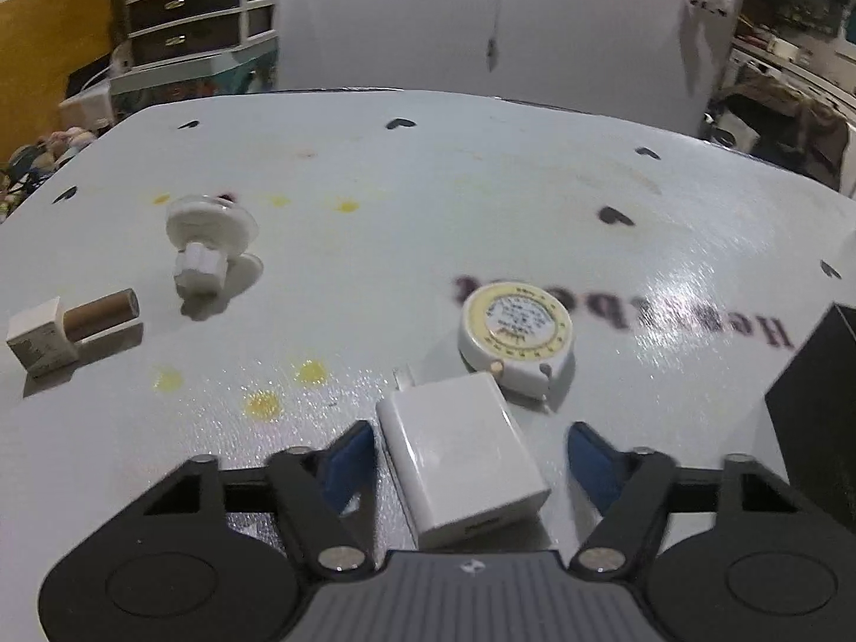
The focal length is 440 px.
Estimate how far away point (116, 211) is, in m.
0.27
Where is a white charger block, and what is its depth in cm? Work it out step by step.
Pixel: (461, 457)
Endpoints: (395, 476), (522, 436)
Span in pixels = √((522 - 395)² + (476 - 436)²) = 133 px
True span ≈ 4.2 cm
Distance from the camera = focal length × true span / span in pixels = 440 × 4.2 / 133 = 13.9 cm
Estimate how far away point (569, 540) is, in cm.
14.7
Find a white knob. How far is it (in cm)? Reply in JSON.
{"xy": [207, 239], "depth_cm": 19.7}
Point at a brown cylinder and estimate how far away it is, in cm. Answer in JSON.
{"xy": [103, 314], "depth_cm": 16.7}
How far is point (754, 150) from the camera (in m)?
0.91
